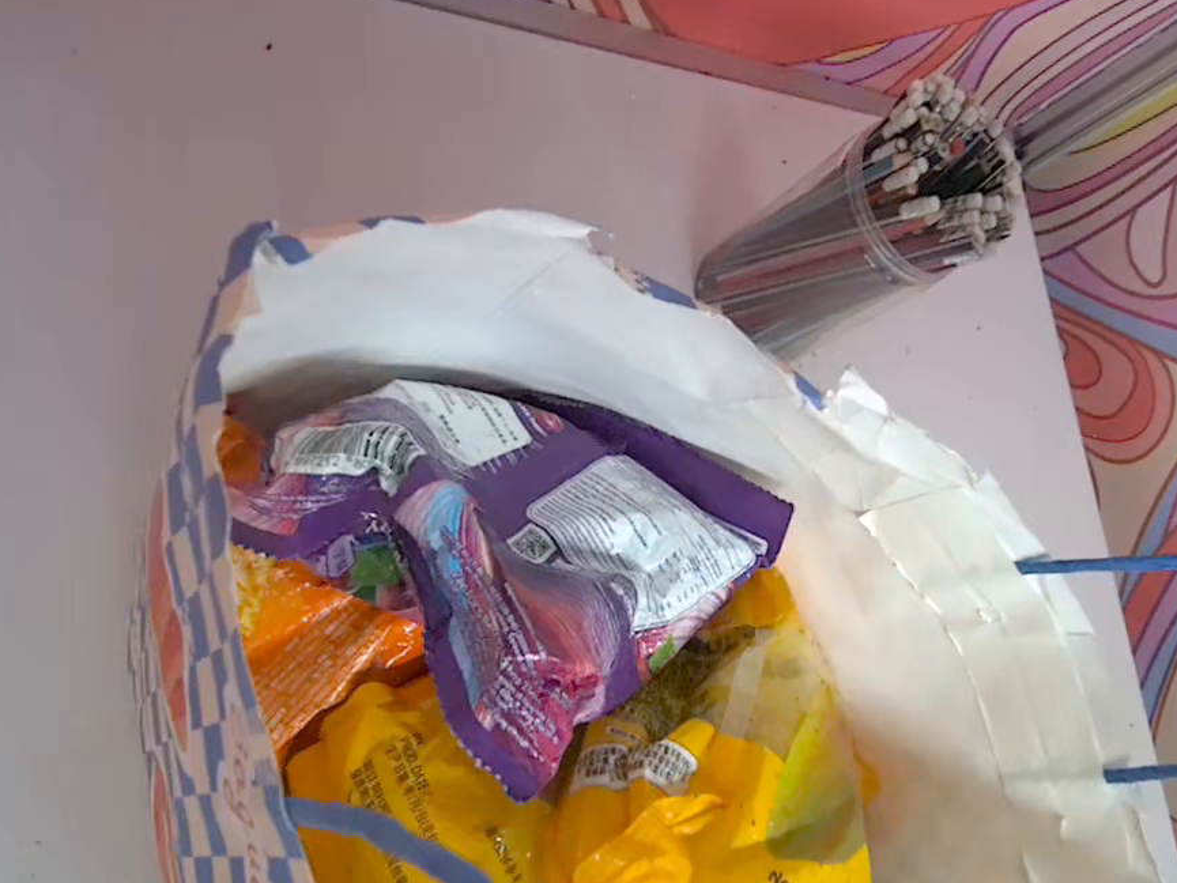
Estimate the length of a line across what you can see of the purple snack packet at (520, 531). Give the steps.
Actual size ~ 10.9 cm
Edges: (372, 394), (662, 661)
Size in the image = sqrt((662 - 372)**2 + (661 - 394)**2) = 394 px
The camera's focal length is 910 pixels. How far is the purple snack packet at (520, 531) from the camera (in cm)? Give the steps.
Distance from the camera = focal length * actual size / size in the image = 910 * 10.9 / 394 = 25.2 cm
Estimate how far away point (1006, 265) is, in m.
0.785
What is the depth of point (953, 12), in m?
0.681
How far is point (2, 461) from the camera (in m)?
0.353
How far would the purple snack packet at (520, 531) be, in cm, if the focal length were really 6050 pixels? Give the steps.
Distance from the camera = focal length * actual size / size in the image = 6050 * 10.9 / 394 = 167.4 cm
